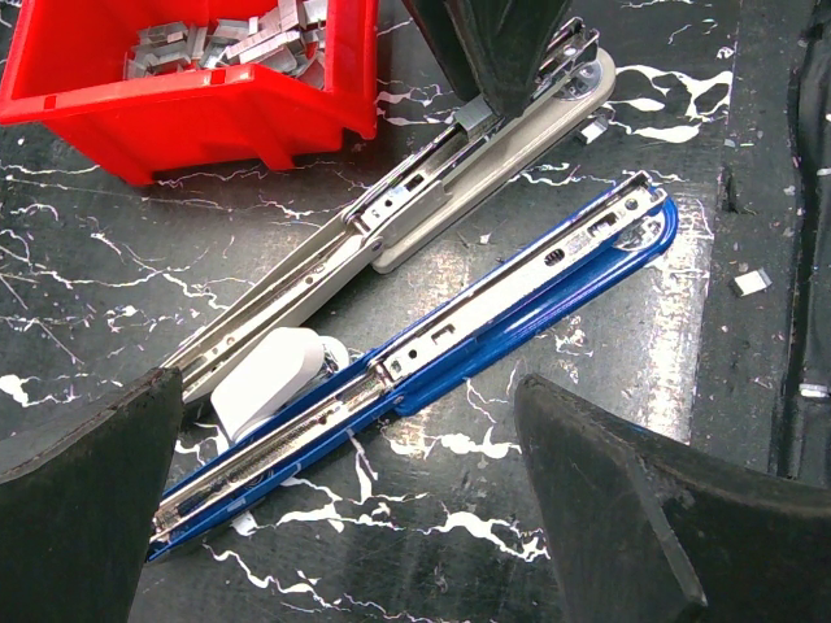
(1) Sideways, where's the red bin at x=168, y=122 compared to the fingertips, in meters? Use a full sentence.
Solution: The lateral move that lines the hand up with the red bin at x=168, y=122 is 0.089 meters to the left.
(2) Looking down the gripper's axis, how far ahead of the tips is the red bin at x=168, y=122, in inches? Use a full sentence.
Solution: Along where the gripper points, the separation between its tips and the red bin at x=168, y=122 is 6.6 inches.
